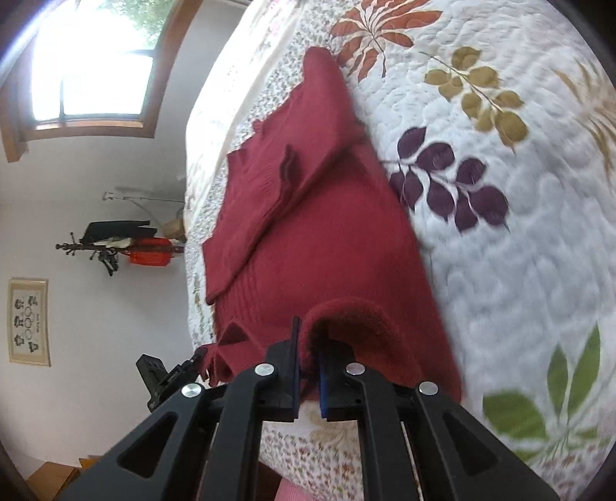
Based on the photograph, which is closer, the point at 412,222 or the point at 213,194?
the point at 412,222

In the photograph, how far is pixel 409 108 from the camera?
144 millimetres

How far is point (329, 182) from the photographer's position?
0.712ft

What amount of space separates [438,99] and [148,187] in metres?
3.124

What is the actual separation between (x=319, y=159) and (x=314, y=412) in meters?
0.297

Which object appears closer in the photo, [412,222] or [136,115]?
[412,222]

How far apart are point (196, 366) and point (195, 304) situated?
0.350m

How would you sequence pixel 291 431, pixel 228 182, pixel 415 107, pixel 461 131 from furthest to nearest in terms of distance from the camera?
1. pixel 228 182
2. pixel 291 431
3. pixel 415 107
4. pixel 461 131

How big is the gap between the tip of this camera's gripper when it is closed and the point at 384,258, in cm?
7.1

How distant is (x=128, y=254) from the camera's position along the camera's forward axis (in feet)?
6.034

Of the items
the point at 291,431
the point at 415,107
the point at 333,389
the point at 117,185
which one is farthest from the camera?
the point at 117,185

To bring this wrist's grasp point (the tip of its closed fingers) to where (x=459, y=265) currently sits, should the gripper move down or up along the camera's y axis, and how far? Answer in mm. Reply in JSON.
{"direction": "up", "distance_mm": 34}

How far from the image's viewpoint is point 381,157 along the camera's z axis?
0.549ft

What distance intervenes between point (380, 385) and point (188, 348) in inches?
96.64

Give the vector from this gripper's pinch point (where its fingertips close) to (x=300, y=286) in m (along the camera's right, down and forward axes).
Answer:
(-0.009, -0.012, 0.113)

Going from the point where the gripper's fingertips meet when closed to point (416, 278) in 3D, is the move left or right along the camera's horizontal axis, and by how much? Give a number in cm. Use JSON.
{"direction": "right", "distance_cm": 6.7}

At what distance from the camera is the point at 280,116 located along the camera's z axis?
0.322 m

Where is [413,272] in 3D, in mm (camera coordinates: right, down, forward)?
(67, 6, 141)

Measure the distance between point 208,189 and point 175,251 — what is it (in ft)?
5.811

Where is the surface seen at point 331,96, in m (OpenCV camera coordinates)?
(0.023, -0.162, 0.190)

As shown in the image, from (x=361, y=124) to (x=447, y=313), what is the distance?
0.174 metres

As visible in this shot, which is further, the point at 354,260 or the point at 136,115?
the point at 136,115

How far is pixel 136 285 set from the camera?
1910 millimetres

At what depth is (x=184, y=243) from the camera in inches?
91.67

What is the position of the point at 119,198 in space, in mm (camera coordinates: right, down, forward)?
(-2272, -769, 2109)

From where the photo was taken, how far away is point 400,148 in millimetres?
151

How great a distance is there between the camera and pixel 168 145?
75.38 inches
